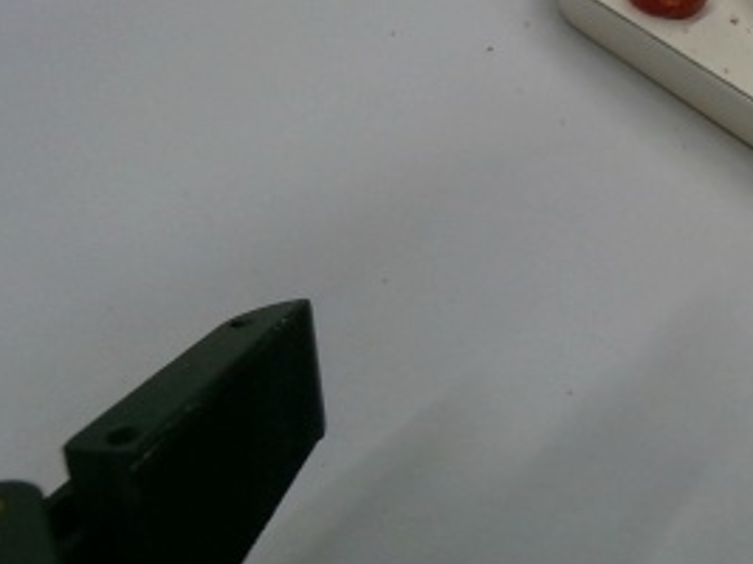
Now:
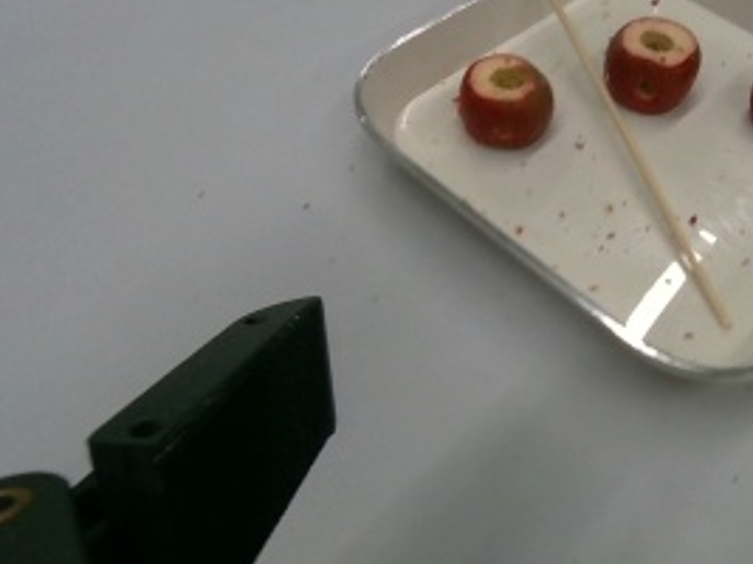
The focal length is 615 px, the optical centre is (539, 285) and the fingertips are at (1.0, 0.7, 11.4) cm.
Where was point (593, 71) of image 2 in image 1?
out of view
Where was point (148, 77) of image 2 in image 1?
out of view
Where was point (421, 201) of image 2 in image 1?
[593, 53]
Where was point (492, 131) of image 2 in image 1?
out of view
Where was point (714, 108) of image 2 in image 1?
out of view
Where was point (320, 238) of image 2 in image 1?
[505, 74]
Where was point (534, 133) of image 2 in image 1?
[696, 5]
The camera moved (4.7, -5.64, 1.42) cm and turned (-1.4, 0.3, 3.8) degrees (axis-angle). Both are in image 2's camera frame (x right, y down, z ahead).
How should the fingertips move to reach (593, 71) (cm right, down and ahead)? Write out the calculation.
In image 1: out of view, so can't triangulate
Estimated depth ≈ 21.1 cm
Right of the camera = (x − centre x) × depth / focal length = (593 − 539) × 21.1 / 615 = 1.9 cm
Down from the camera = (y − centre y) × depth / focal length = (71 − 285) × 21.1 / 615 = -7.3 cm
From the fingertips = (right, down, depth) − fingertips = (1.9, -7.3, 21.1) − (1.0, 0.7, 11.4) = (0.9, -8.0, 9.7) cm
Would closing now pinch that exact spot? no
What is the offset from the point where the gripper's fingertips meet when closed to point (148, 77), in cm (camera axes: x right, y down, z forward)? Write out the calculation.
In image 1: out of view, so can't triangulate
Estimated depth ≈ 20.9 cm
Right of the camera ≈ -13.5 cm
Down from the camera ≈ -7.2 cm
From the fingertips = (right, down, depth) − fingertips = (-13.5, -7.2, 20.9) − (1.0, 0.7, 11.4) = (-14.5, -7.9, 9.5) cm
Would closing now pinch that exact spot? no
